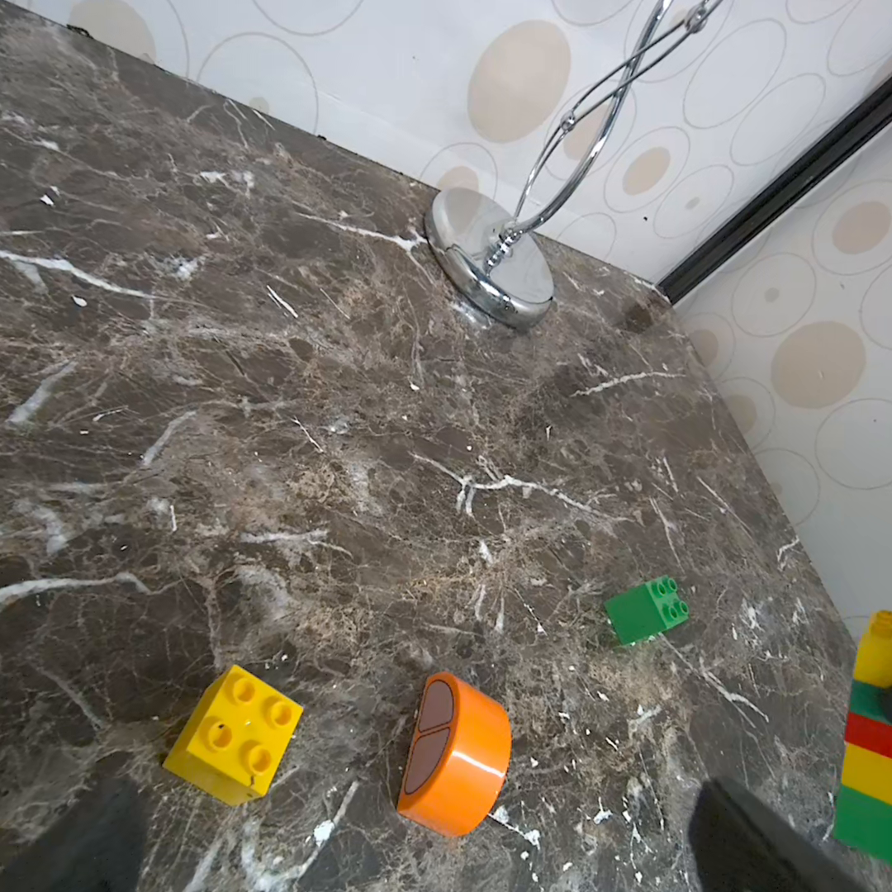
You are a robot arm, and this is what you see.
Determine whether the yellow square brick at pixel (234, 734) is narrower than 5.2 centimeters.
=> yes
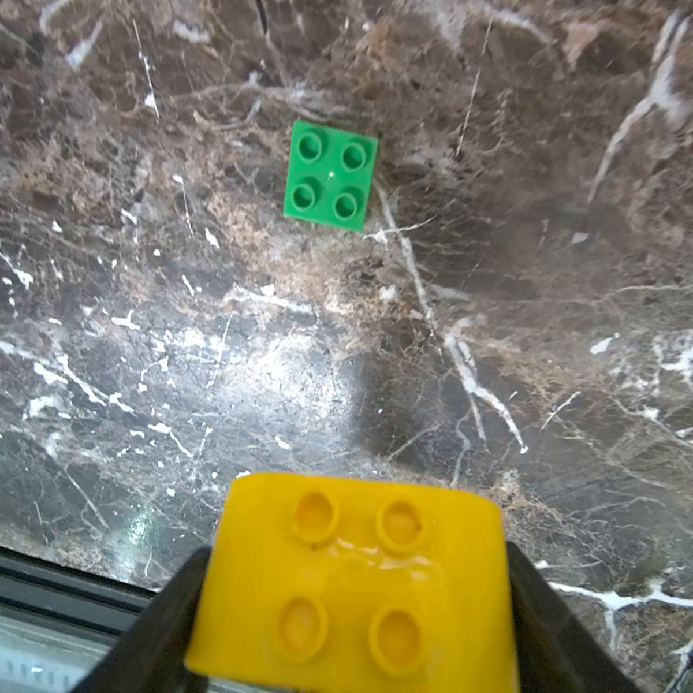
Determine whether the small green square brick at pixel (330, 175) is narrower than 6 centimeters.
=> yes
